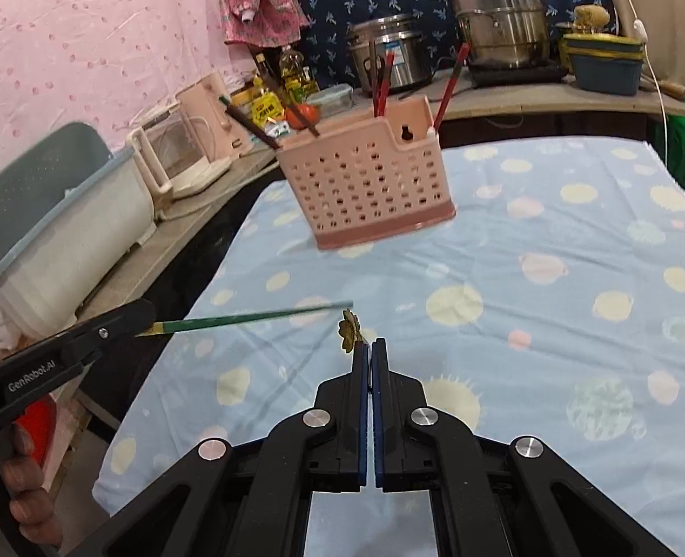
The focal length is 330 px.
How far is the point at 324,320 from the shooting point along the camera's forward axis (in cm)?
33.8

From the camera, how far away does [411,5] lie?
90.1cm

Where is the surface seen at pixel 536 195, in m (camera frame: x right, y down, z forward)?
(0.243, -0.104, 0.362)

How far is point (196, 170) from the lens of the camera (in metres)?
0.710

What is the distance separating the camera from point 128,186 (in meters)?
0.524

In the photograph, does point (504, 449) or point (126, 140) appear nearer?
point (504, 449)

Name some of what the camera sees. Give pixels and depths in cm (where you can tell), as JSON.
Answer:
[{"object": "flower-shaped bowl", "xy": [348, 330]}, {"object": "chopstick", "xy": [255, 320]}, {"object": "holder", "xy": [369, 185], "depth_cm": 37.5}, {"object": "white tub", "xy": [72, 236]}]

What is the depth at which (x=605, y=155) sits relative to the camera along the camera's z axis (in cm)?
37.6

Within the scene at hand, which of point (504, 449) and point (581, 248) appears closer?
point (504, 449)

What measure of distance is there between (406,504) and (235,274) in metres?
0.393

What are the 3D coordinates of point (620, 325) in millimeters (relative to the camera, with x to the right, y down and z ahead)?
(222, 40, 199)

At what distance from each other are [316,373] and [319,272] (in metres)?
0.146

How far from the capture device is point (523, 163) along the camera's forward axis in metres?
0.430

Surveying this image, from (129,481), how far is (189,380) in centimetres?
14.4

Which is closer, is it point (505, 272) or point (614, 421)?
point (614, 421)

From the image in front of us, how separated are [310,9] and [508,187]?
118.7cm

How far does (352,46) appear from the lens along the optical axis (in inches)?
34.29

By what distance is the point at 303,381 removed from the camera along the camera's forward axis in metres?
0.290
